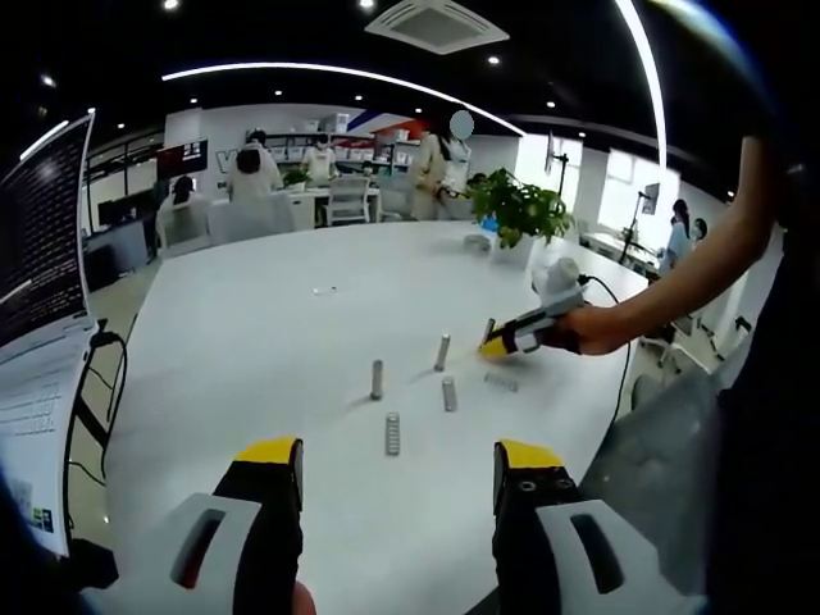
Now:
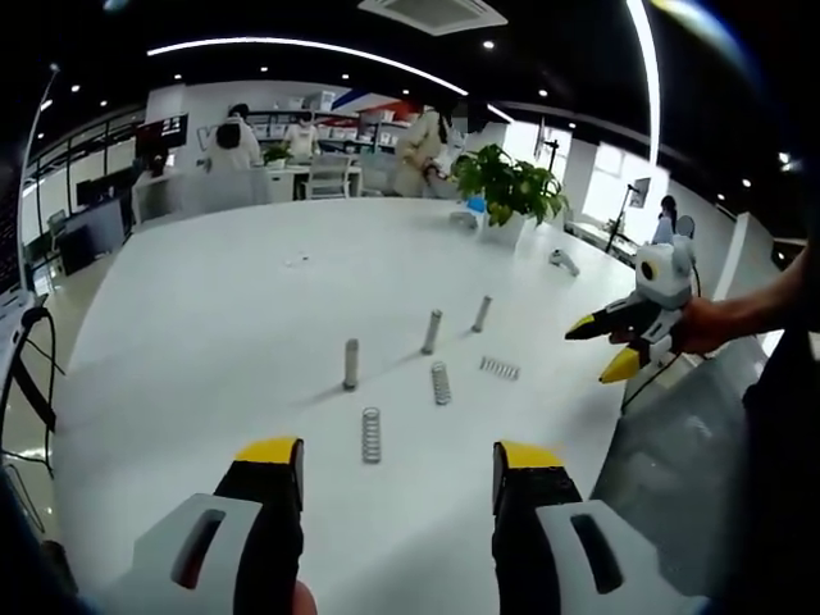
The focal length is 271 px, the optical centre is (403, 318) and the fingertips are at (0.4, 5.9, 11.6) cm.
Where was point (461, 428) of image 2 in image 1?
[467, 431]
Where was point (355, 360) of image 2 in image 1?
[380, 376]
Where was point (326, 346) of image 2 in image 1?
[350, 364]
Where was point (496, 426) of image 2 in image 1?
[498, 429]
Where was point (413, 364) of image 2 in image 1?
[427, 379]
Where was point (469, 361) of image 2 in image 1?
[475, 376]
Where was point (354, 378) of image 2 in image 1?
[379, 390]
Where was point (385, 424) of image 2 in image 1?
[403, 428]
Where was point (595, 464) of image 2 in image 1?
[582, 466]
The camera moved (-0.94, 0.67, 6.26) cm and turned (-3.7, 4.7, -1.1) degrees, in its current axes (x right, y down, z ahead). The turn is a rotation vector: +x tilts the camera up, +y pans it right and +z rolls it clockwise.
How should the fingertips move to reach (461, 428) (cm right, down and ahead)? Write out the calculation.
In image 1: (467, 431)
Lens distortion: small
Without the rotation = (467, 431) rotated by (3.7, -4.7, 1.1) degrees = (441, 410)
Parallax in x = 441 - 461 = -20 px
Pixels from centre = 441 - 403 = 38 px
Depth = (focal length * move right - pixels from centre * move ahead) / parallax = (271 * (-0.94) - 38 * 6.26) / (-20) = (-254.74 - 237.88) / (-20) = -492.62 / (-20) = 24.6 cm
Right of the camera ~ 5.7 cm
Down from the camera ~ 10.8 cm
From the fingertips = (right, down, depth) - fingertips = (5.7, 10.8, 24.6) - (0.4, 5.9, 11.6) = (5.3, 4.9, 13.0) cm
Would closing now pinch that exact spot? no
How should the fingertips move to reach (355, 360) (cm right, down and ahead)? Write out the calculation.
In image 1: (380, 376)
Lens distortion: small
Without the rotation = (380, 376) rotated by (3.7, -4.7, 1.1) degrees = (357, 358)
Parallax in x = 357 - 355 = 2 px, too small to triangulate
Depth ~ 24.2 cm
Right of the camera = (x - centre x) * depth / focal length = (355 - 403) * 24.2 / 271 = -4.3 cm
Down from the camera = (y - centre y) * depth / focal length = (360 - 318) * 24.2 / 271 = 3.8 cm
From the fingertips = (right, down, depth) - fingertips = (-4.3, 3.8, 24.2) - (0.4, 5.9, 11.6) = (-4.7, -2.1, 12.6) cm
Would closing now pinch that exact spot? no
